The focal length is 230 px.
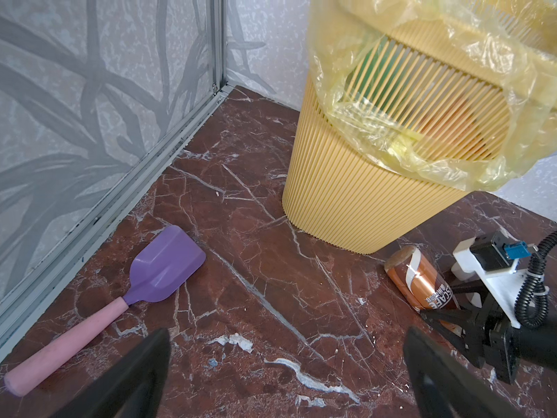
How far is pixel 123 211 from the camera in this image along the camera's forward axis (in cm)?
35.6

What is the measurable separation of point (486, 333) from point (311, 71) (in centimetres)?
33.2

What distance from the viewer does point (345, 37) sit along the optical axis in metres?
0.155

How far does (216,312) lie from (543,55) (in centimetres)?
35.8

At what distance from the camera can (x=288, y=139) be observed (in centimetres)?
50.5

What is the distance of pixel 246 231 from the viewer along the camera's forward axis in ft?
1.231

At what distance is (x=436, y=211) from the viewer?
0.254m

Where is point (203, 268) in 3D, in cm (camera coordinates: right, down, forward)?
(-10.5, 7.9, 33.5)

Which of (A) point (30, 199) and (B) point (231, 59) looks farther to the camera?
(B) point (231, 59)

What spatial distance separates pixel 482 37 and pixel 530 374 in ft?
1.552

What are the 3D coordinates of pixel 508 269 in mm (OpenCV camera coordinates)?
(257, 63, 252)

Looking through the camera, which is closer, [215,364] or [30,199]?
[215,364]

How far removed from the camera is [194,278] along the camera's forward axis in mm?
325

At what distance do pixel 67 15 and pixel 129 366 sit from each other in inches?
14.54

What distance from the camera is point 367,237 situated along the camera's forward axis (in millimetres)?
325

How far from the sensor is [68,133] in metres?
0.320

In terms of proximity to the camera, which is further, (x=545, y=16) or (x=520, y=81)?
(x=545, y=16)

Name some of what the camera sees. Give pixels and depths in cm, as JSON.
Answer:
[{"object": "brown bottle", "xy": [420, 279], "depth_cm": 34.1}]
